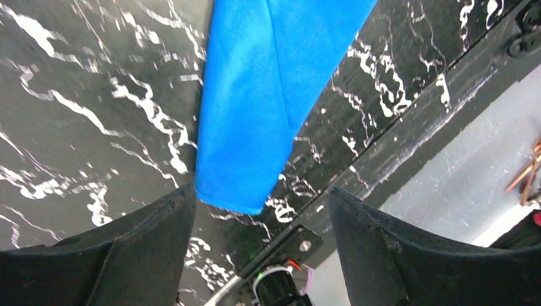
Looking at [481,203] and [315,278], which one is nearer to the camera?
[315,278]

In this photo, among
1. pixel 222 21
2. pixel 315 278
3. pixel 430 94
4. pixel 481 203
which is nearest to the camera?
pixel 222 21

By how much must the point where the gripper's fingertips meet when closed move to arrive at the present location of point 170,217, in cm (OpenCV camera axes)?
(-3.5, 0.7, -4.0)

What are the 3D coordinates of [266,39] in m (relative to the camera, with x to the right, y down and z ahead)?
(0.001, -0.099, 0.232)

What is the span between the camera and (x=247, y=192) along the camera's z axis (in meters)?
0.311

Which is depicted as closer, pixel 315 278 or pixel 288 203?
pixel 288 203

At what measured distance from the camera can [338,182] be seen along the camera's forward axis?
405 millimetres

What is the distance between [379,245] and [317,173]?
29.8 centimetres

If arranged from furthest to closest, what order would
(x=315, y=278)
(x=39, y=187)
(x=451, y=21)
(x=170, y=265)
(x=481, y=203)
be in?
1. (x=481, y=203)
2. (x=315, y=278)
3. (x=451, y=21)
4. (x=39, y=187)
5. (x=170, y=265)

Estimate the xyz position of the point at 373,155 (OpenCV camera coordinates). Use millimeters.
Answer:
(158, 0, 402)

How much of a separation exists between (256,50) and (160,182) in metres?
0.176

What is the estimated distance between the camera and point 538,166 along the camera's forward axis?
57.6cm

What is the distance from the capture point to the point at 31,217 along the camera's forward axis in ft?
0.905

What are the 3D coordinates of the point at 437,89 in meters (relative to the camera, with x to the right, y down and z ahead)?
(0.239, -0.092, 0.380)

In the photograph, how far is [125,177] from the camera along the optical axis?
29.0cm

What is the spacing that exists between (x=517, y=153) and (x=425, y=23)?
408 mm

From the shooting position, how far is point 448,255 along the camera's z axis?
0.053 meters

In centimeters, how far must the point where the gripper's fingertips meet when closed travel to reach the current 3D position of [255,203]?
18.0

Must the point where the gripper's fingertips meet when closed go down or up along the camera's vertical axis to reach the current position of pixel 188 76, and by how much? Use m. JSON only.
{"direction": "up", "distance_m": 0.094}

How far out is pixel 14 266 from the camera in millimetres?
45

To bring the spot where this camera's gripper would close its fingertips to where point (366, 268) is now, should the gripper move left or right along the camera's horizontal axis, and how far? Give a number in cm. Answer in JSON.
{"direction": "right", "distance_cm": 3.7}

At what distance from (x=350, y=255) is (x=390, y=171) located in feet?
1.171

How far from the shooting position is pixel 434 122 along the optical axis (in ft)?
1.342

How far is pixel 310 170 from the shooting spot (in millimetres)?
372

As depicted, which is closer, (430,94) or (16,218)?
(16,218)

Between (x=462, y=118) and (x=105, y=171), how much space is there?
499mm

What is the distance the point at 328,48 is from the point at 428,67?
175 millimetres
